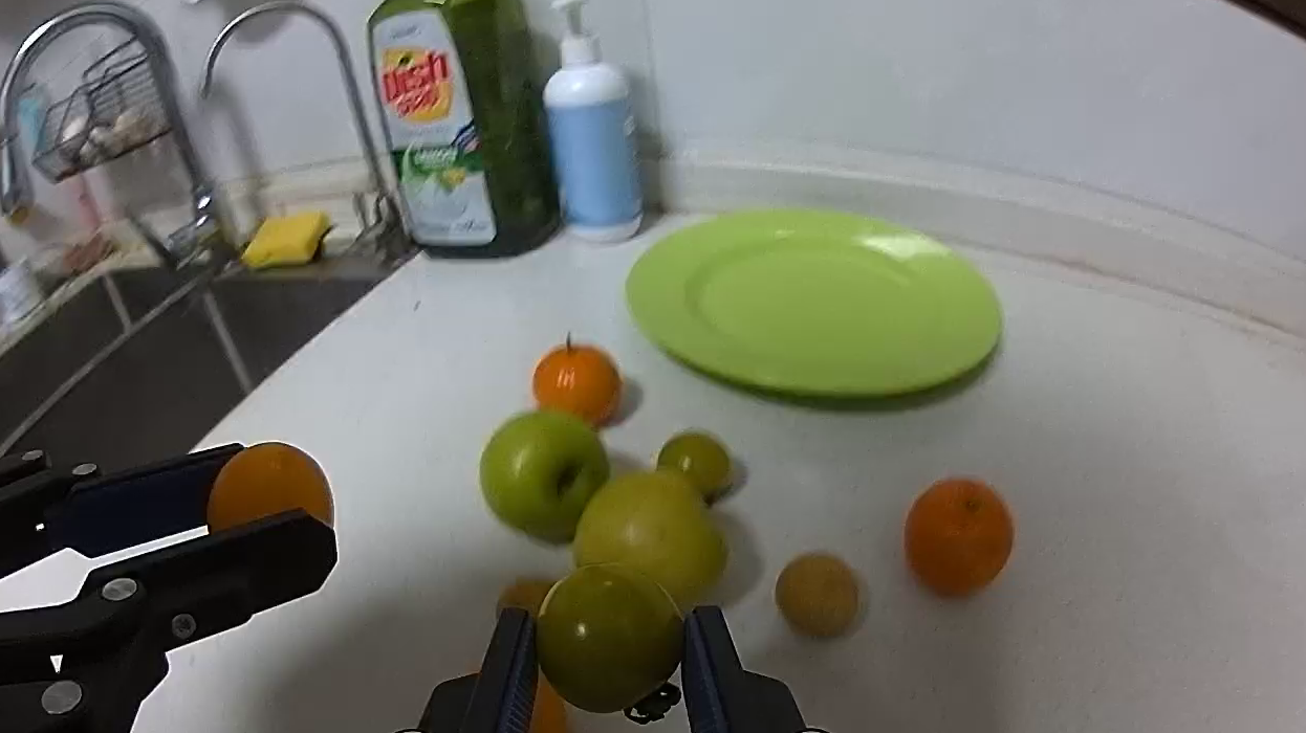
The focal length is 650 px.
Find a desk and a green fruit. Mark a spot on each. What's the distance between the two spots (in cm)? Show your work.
Desk: at (1125, 674), depth ~ 16.9 cm
Green fruit: at (608, 638), depth ~ 11.1 cm
Gap across the image ~ 19.5 cm
Depth gap = 16.9 - 11.1 = 5.8 cm
Straight-line distance = sqrt(gap across the image**2 + depth gap**2) = sqrt(19.5**2 + 5.8**2) = 20.3 cm
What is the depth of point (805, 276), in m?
0.389
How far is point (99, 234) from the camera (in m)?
0.843
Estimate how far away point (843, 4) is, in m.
0.357
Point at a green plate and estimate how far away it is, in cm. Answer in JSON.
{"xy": [815, 303], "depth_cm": 36.5}
